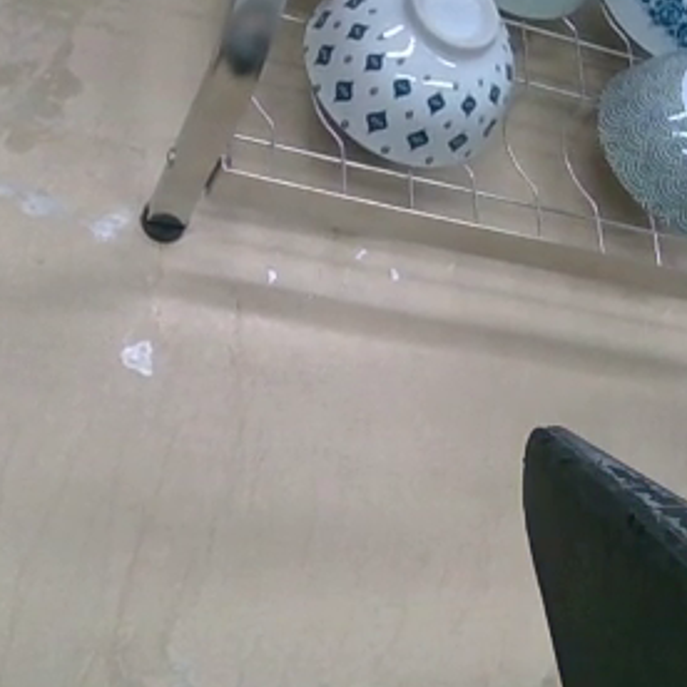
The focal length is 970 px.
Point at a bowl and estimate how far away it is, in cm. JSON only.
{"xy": [406, 48], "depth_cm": 47.3}
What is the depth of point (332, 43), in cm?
49.3
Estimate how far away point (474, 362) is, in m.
0.53
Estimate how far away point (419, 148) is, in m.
0.49
